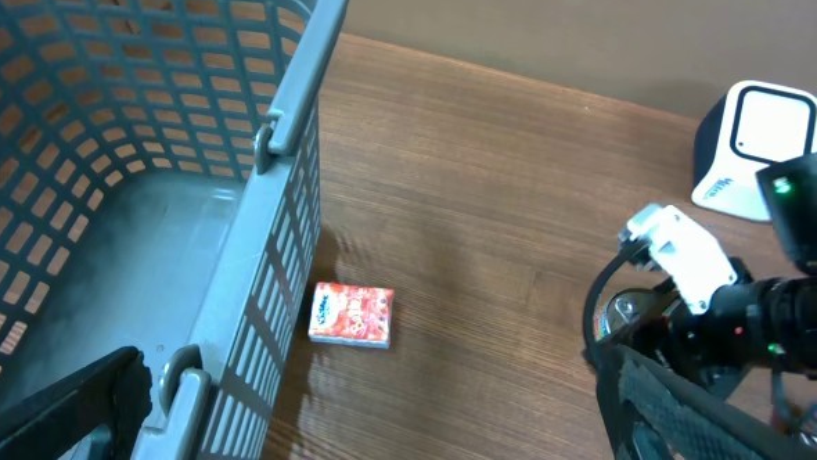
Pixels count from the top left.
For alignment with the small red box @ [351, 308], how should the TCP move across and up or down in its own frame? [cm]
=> Aligning the claw with the small red box @ [351, 308] in gripper coordinates takes 2.1 cm to the left and 18.8 cm down.
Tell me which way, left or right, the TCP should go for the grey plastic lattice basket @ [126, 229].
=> That's left.
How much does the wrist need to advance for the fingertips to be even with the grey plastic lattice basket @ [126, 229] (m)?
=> 0.329 m more.
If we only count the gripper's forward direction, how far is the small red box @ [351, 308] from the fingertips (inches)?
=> Roughly 10.2 in.
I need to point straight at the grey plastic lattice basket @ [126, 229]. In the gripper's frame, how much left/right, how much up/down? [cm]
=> Move the gripper 25.3 cm to the left and 14.4 cm down.
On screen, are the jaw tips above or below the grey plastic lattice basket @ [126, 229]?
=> The jaw tips appear below the grey plastic lattice basket @ [126, 229] in the image.
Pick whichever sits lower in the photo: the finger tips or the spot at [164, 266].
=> The finger tips are lower in the photo.
